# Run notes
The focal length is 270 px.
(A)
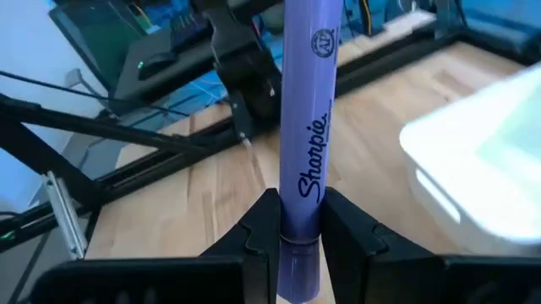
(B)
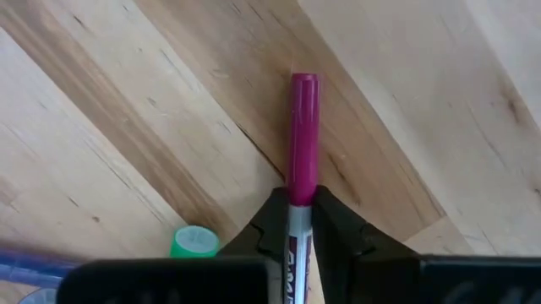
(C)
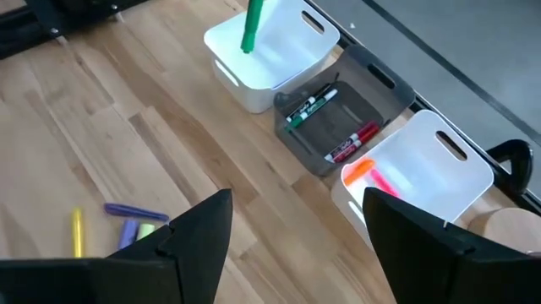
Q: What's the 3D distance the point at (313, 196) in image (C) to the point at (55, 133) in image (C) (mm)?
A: 408 millimeters.
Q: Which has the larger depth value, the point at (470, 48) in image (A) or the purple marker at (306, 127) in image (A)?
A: The point at (470, 48) in image (A).
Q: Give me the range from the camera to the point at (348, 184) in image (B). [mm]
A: 82 millimeters.
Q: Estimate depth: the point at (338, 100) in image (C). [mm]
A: 494 millimeters.
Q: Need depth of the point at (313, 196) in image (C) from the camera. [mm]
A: 423 millimeters.
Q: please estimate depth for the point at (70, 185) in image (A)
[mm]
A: 478 millimeters.
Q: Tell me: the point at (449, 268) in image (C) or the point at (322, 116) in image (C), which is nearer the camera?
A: The point at (449, 268) in image (C).
